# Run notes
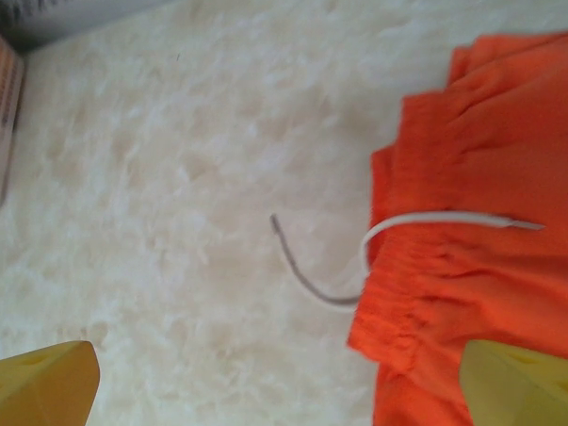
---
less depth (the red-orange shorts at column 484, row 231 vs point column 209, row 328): red-orange shorts at column 484, row 231
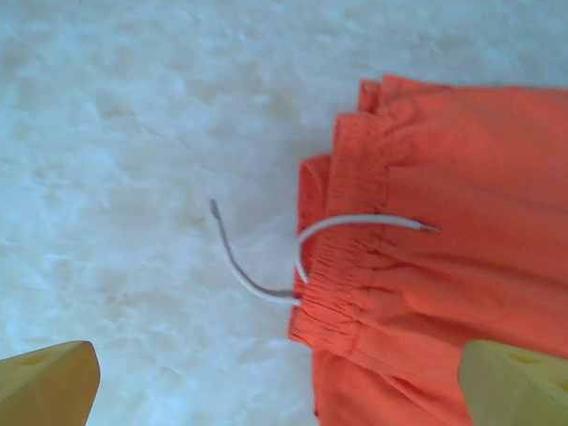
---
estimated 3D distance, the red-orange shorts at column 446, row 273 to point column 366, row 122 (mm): 119
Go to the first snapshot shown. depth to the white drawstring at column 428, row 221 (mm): 219
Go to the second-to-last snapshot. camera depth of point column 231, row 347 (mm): 296
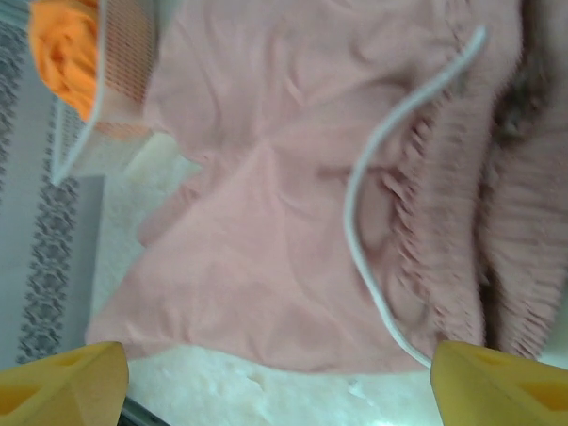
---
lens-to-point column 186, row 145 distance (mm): 464
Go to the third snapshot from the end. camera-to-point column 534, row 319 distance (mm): 186
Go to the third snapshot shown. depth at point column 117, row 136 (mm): 560
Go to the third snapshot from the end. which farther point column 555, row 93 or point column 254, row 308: point column 254, row 308
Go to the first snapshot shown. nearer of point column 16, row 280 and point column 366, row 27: point column 366, row 27
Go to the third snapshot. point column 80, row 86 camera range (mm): 508
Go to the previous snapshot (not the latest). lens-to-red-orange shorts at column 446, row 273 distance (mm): 244
